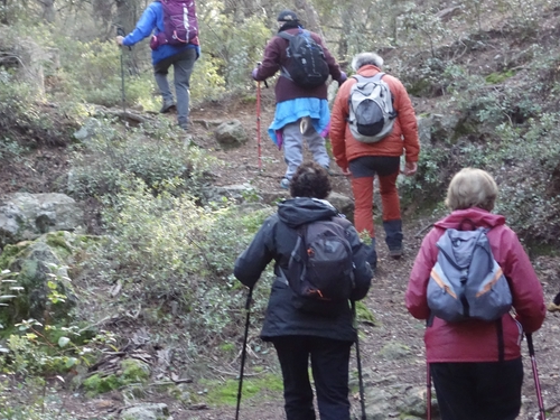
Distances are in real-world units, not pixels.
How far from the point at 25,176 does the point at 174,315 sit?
14.5ft

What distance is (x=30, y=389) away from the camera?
19.1 feet

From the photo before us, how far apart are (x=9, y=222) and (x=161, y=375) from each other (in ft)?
11.0

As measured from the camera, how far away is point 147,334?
7.56 m

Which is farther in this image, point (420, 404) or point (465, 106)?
point (465, 106)

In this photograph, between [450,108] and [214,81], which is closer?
[450,108]

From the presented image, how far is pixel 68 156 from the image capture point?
1183cm

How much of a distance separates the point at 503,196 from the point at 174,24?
5.46 metres

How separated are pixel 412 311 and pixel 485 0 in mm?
10549

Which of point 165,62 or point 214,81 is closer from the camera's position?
point 165,62

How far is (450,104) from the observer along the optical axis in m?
11.7

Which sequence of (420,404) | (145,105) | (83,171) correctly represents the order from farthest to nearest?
(145,105), (83,171), (420,404)

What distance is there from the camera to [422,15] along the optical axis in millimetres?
14212

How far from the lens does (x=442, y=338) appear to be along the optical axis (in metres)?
4.65

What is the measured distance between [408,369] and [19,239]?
4.35 meters

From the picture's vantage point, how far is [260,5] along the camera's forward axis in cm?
2189

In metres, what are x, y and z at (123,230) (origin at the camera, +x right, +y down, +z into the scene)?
(-1.47, 0.19, 8.62)

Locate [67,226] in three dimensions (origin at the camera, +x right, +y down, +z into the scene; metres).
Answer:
(-2.26, 0.18, 9.78)

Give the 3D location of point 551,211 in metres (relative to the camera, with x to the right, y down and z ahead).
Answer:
(2.96, 0.01, 9.87)

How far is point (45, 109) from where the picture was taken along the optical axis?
12.6 m

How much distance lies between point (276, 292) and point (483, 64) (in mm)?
8594

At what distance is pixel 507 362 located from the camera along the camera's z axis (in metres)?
4.60

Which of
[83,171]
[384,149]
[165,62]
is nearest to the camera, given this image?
[384,149]
